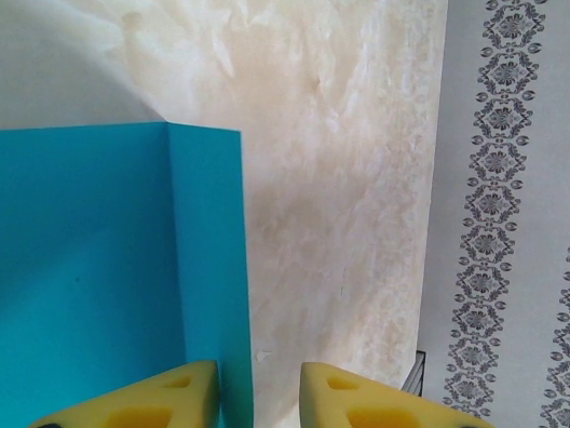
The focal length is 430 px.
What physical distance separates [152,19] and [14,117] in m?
0.058

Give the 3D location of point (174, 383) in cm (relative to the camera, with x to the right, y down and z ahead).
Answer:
(-2.1, 3.2, 7.9)

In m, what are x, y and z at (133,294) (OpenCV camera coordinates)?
(-0.051, 0.027, 0.140)

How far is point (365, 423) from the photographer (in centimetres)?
7.3

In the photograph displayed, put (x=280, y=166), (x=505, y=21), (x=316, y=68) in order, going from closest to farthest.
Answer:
(x=280, y=166) → (x=316, y=68) → (x=505, y=21)

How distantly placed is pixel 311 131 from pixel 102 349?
6.55 inches

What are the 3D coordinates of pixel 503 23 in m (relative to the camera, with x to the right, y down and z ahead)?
(0.287, -0.251, 0.583)

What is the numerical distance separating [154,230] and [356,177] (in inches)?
8.13

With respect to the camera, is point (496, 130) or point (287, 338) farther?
point (496, 130)

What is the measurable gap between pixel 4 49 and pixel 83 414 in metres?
0.086

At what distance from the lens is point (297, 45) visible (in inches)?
8.80

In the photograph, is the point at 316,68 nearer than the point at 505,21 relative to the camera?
Yes

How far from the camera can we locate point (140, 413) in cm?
7.0

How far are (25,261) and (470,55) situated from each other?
2.083 ft

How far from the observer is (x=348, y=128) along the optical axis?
0.982ft

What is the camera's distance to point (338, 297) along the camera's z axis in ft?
1.045

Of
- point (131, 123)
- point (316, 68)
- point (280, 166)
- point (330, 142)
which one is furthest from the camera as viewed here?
point (330, 142)

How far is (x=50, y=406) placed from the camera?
11.6cm

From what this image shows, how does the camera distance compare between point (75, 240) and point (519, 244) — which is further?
point (519, 244)

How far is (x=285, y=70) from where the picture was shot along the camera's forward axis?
0.216m

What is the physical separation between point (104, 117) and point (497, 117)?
59.3 cm

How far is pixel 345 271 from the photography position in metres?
0.327

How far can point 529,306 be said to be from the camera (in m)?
0.612
